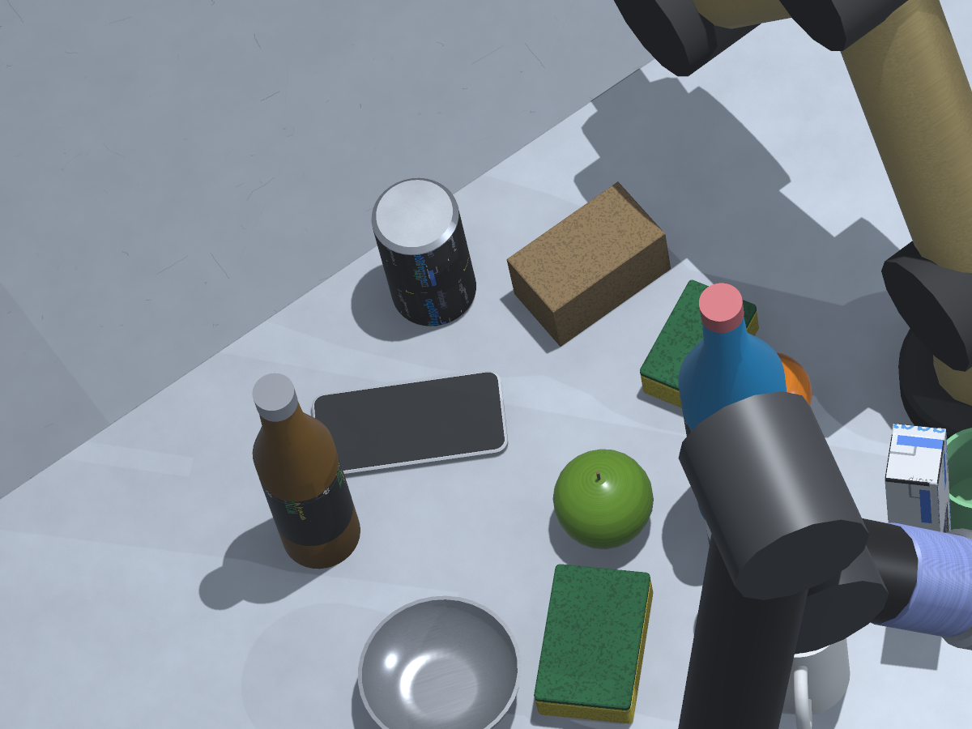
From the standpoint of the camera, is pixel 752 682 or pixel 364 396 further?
pixel 364 396

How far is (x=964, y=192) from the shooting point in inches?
121.29

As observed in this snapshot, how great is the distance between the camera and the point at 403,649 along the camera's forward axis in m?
3.27

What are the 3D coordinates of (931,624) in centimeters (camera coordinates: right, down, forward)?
(27.2, 15.9, 271.1)

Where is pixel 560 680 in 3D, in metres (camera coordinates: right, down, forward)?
(0.054, 0.230, 3.224)

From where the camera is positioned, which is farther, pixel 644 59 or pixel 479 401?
pixel 644 59

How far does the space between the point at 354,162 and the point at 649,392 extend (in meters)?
1.16

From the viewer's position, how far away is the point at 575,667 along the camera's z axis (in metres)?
3.23

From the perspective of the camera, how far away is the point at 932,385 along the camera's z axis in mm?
3297

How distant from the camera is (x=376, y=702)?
3245mm

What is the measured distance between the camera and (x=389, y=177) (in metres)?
4.45

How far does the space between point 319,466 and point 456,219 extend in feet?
0.78

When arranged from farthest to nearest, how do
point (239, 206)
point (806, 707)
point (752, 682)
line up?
point (239, 206) → point (806, 707) → point (752, 682)

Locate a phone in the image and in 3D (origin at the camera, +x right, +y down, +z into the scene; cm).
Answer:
[415,422], at (-5.3, 4.4, 336.2)

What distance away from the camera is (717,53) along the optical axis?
125.49 inches

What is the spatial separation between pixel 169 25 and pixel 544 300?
4.297ft

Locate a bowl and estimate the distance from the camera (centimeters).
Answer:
[440, 667], 327.0 centimeters

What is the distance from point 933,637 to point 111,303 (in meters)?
1.39

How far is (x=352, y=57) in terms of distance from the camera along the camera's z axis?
14.827ft
